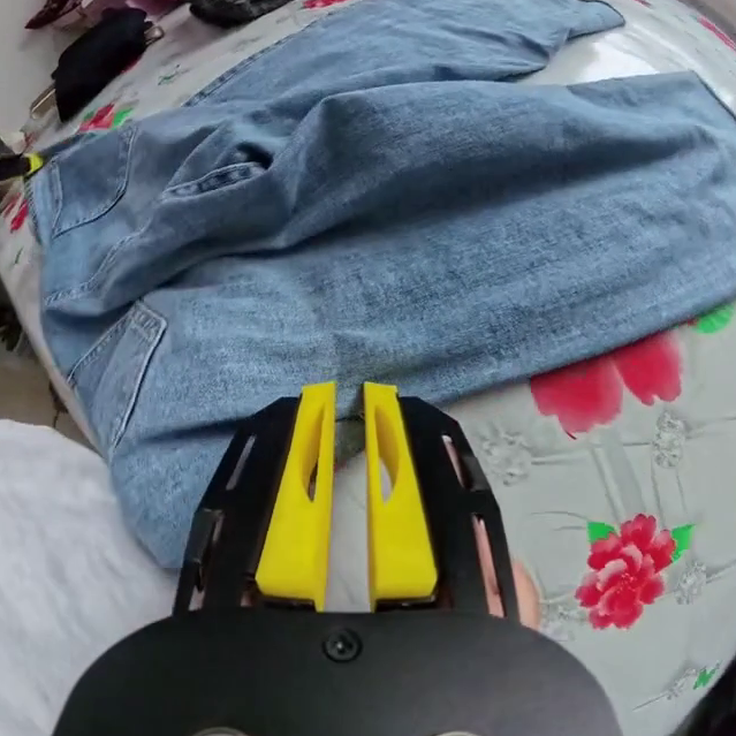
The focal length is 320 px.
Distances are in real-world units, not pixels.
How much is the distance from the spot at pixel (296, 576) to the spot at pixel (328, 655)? 2 cm
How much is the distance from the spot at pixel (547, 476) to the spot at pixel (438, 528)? 18 cm
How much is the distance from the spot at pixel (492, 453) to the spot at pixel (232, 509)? 19 cm
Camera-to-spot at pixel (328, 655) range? 4 cm
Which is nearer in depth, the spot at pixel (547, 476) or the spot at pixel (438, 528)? the spot at pixel (438, 528)
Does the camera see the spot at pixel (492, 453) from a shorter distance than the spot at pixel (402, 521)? no
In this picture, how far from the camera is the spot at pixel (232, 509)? 7 cm
